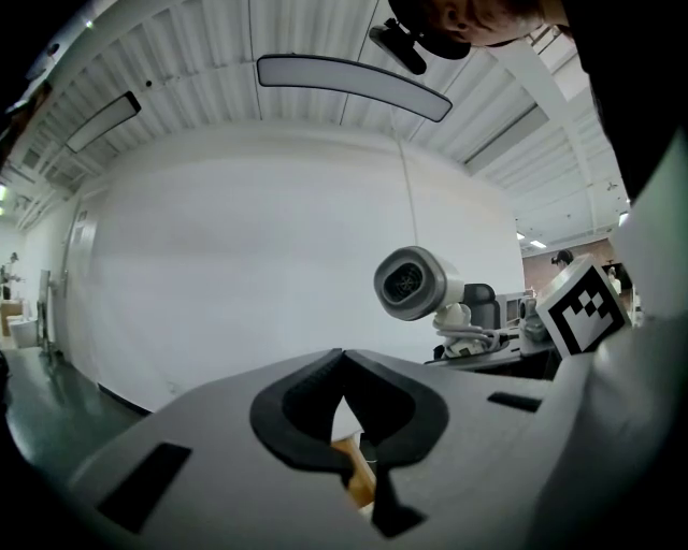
**Estimate how far from the lens point <269, 300> is. Give it in metres. Roughly is fine.**
~1.0 m

**Guess how far point <296, 316> is from the lens. Give it in metres. Roughly is fine.**
~1.0 m

**camera to point <241, 221> distance pls
Give it in metres. Roughly is fine.**
~1.1 m

**What is the depth value of point <458, 216>, in metres? Roughly is fine.**
~1.6 m

**whether point <300, 172> is farther from the viewer than point <475, 213>
(yes/no)**
no

**What's the straight distance from point <458, 216> over to point <383, 160>, in metres? Roughly is fine.**
~1.1 m

**what depth is point <383, 160> at
Give it in metres. Roughly is fine.**
~1.5 m

